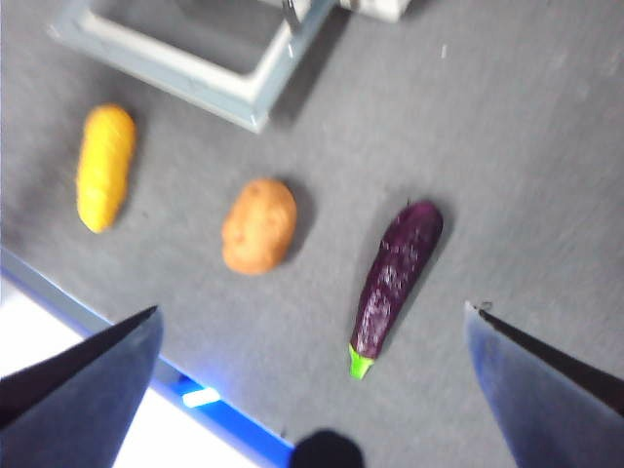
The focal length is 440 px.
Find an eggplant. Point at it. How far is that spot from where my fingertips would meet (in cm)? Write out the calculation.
Where the fingertips would meet: pixel (319, 317), depth ≈ 13.4 cm
Eggplant: pixel (396, 275), depth ≈ 37.4 cm
Ahead = object depth − fingertip depth = 37.4 − 13.4 = 24.0 cm
Right of the fingertips ≈ 6.5 cm
Down from the fingertips ≈ 1.0 cm
Total distance = √(ahead² + right² + down²) = √(24.0² + 6.5² + 1.0²) = 24.9 cm
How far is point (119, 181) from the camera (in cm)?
46.0
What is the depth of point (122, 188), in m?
0.467
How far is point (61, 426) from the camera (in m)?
0.083
